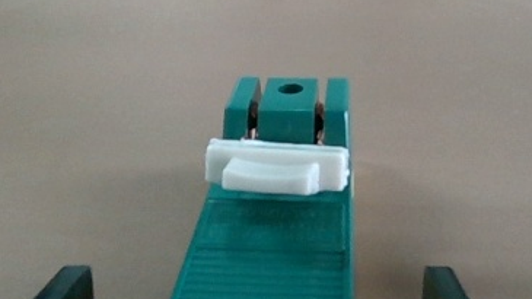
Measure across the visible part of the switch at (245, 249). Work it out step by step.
Actual size ≈ 4.3 cm
Endpoints: (187, 249), (353, 249)
Size in the image = 353 − 187 = 166 px
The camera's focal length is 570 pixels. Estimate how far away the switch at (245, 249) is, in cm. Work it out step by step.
Depth = focal length × actual size ÷ size in the image = 570 × 4.3 ÷ 166 = 14.8 cm
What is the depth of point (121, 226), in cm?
20.5
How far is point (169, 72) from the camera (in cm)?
34.1
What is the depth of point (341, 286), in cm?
13.5
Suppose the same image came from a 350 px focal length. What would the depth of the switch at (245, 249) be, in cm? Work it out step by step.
Depth = focal length × actual size ÷ size in the image = 350 × 4.3 ÷ 166 = 9.1 cm
